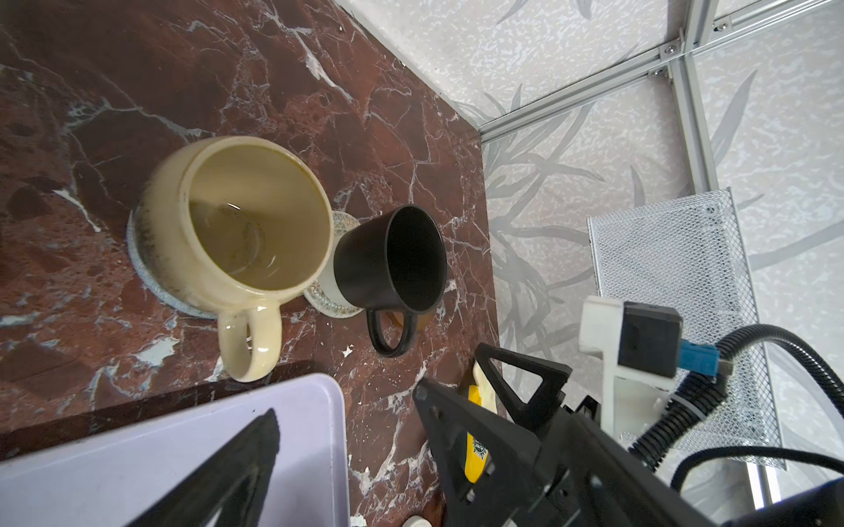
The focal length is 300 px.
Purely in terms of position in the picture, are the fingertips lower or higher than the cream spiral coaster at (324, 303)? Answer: lower
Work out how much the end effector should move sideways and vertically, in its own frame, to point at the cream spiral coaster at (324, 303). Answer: 3.6 in to the left; 3.1 in down
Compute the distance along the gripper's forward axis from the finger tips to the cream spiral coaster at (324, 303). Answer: 7.3 in
